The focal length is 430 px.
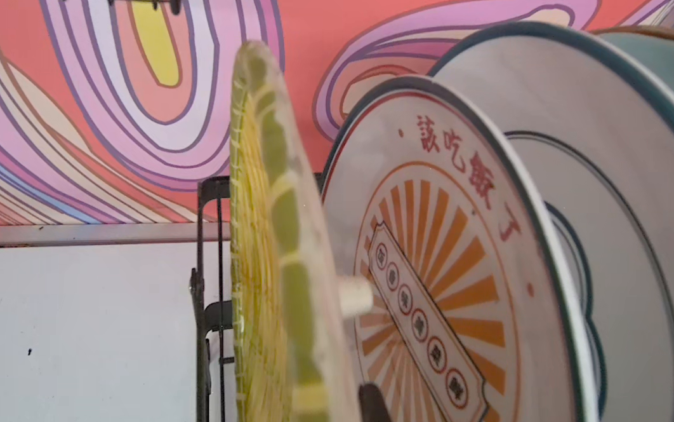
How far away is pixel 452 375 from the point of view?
0.14 m

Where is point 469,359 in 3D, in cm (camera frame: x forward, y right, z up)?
(13.6, 4.1, -4.2)

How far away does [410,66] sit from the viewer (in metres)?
0.40

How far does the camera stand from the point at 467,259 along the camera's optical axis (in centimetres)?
13.5

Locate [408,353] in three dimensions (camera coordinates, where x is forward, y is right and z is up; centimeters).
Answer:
(17.0, 2.8, -5.0)

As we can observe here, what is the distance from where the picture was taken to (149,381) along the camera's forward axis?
0.41 meters

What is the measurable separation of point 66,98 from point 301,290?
0.40 metres

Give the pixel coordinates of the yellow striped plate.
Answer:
(259, 247)

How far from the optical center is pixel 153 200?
495 mm

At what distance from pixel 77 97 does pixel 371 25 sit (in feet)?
0.88

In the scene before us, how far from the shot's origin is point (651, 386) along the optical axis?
0.388ft

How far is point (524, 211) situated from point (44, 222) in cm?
54.2

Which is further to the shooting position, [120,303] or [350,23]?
[120,303]

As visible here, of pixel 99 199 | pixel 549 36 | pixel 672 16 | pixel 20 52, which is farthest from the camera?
pixel 99 199

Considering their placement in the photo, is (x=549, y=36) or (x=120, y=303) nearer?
(x=549, y=36)

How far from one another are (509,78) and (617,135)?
0.05 m

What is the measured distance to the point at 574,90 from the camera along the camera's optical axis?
0.12m

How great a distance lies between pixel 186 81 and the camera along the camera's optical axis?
0.38 metres
